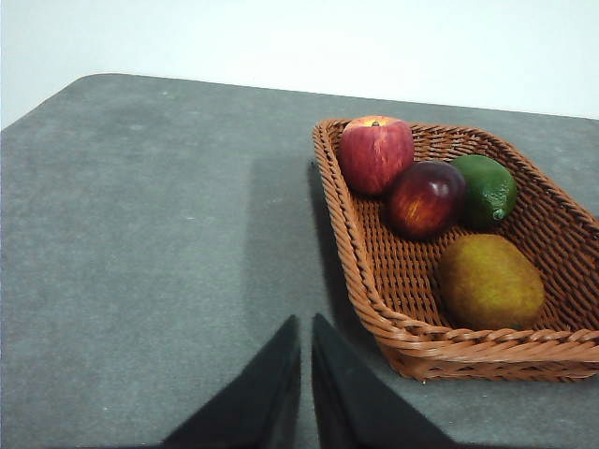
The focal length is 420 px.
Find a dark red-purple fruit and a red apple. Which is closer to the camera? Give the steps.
Dark red-purple fruit: pixel (426, 196), depth: about 32.4 cm
Red apple: pixel (374, 152), depth: about 36.4 cm
Compare the depths: 32.4 < 36.4
Closer: dark red-purple fruit
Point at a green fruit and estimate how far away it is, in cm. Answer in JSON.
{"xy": [487, 190], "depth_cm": 34.8}
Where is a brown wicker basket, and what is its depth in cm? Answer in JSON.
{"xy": [374, 291], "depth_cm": 21.5}
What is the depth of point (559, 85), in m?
0.726
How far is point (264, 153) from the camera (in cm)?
48.4
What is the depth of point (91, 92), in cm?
58.7
